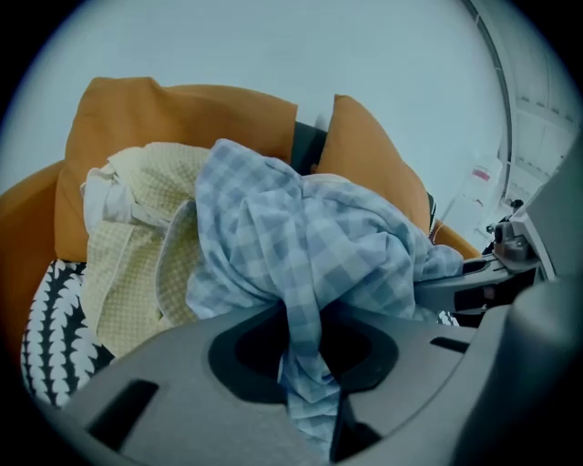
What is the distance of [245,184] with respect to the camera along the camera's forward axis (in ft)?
0.353

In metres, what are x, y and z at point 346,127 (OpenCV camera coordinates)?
(0.099, -0.203, 0.217)

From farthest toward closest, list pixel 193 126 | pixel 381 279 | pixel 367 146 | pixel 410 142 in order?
pixel 410 142 > pixel 367 146 > pixel 193 126 > pixel 381 279

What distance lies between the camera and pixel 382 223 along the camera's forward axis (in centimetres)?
10.1

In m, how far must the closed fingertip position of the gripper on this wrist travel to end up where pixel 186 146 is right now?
0.233

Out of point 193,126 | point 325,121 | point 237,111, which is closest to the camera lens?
point 193,126

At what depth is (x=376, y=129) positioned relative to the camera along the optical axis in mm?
246

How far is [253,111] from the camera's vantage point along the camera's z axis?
196 millimetres

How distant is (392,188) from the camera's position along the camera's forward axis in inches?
8.58

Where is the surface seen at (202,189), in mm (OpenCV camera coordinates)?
(-83, -39, 107)

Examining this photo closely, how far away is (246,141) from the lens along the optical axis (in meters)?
0.196

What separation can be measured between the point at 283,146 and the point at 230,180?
0.208m

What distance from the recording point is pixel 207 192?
0.107 metres

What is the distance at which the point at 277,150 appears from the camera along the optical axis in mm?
249

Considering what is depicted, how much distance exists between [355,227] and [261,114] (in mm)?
271

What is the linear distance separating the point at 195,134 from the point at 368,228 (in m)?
0.253

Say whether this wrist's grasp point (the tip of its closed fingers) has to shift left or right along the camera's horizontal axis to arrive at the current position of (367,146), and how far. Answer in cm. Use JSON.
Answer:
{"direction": "right", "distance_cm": 12.7}

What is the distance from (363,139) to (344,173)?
104 millimetres

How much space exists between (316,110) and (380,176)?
0.342 m

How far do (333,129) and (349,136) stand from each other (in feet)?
0.133

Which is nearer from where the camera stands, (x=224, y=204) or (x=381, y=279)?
(x=381, y=279)

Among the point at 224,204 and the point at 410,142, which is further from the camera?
the point at 410,142

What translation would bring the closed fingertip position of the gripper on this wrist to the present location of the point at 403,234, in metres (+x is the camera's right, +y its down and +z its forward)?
(0.086, -0.052, -0.008)

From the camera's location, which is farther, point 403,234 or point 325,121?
point 325,121

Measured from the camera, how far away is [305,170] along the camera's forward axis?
0.352m

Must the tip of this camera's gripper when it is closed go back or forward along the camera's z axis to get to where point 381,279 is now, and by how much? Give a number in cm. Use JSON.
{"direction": "back", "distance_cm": 2.6}

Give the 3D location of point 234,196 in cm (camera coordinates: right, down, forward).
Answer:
(-5.1, -3.1, 10.7)
